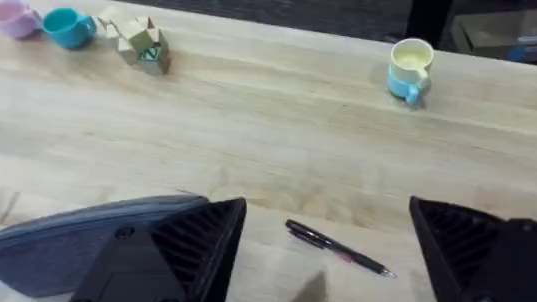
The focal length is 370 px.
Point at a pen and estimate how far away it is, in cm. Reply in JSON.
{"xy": [300, 230], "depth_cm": 44.1}
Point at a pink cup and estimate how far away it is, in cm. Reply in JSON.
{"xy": [20, 20], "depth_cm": 56.3}
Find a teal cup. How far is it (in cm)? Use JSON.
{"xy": [69, 26], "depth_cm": 58.4}
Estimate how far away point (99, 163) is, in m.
0.491
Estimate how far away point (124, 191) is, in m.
0.473
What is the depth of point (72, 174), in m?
0.484
